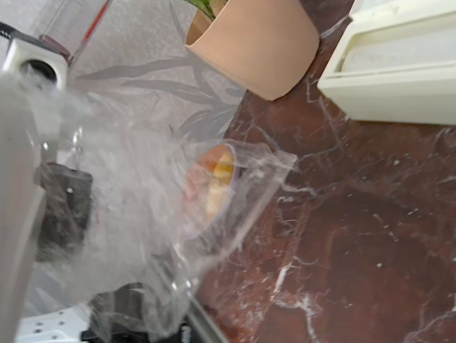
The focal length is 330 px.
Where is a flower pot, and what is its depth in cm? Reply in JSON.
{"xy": [261, 41], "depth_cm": 52.9}
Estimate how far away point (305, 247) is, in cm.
42.7
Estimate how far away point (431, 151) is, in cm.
34.7
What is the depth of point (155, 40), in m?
0.722
